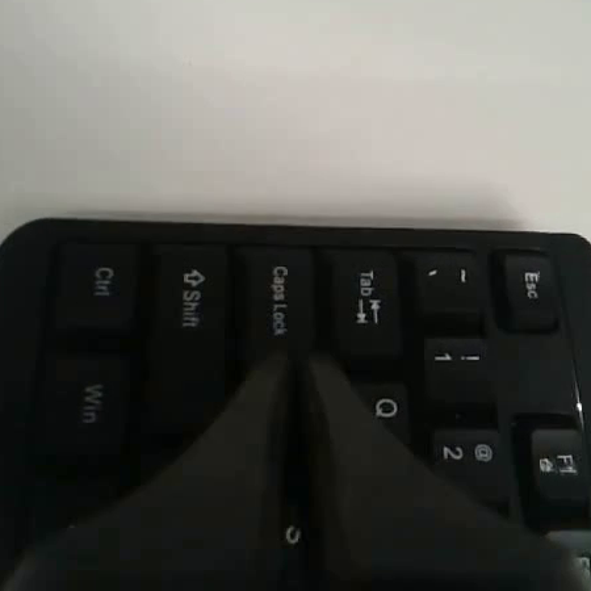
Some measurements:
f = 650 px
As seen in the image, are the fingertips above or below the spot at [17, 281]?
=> below
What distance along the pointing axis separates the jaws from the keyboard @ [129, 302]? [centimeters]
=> 2.1 centimeters
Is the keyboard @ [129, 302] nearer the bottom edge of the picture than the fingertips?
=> no
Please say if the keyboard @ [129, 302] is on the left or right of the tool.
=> left
